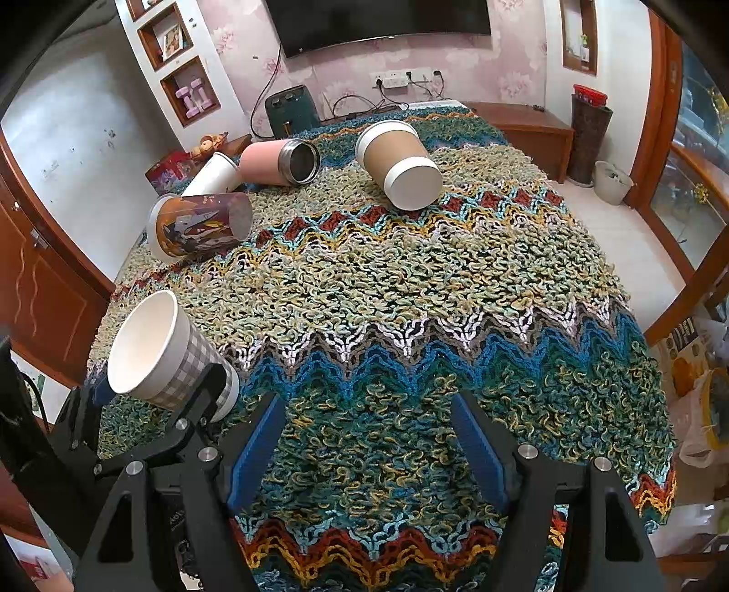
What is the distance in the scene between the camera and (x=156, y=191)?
1027 millimetres

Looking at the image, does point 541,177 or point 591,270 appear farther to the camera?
point 541,177

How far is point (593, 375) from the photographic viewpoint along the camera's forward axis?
0.465ft

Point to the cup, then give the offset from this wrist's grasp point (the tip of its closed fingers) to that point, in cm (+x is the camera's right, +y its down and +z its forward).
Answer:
[160, 355], offset (-10.9, -1.9, -1.4)

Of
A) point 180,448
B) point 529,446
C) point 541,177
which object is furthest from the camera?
point 541,177

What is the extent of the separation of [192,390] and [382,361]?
118 millimetres

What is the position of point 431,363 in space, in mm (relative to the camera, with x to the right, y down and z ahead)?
(40, 27, 175)

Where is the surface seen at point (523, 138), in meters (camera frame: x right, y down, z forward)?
(0.765, -0.906, 1.019)

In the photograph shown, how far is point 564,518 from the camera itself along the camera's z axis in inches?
4.10

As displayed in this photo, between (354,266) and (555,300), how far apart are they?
0.533 ft

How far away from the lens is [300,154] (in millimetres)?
288

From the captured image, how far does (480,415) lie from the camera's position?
9.2 centimetres

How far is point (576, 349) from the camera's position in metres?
0.155

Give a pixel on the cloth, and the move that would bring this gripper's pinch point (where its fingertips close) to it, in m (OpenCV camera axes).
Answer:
(410, 283), offset (0.030, -0.065, 0.079)

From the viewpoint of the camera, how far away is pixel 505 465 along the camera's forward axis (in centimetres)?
6.6

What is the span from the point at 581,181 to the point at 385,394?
180.8 cm

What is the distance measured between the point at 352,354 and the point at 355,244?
0.106m

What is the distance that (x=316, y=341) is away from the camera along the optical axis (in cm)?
20.2

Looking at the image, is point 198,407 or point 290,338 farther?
point 290,338
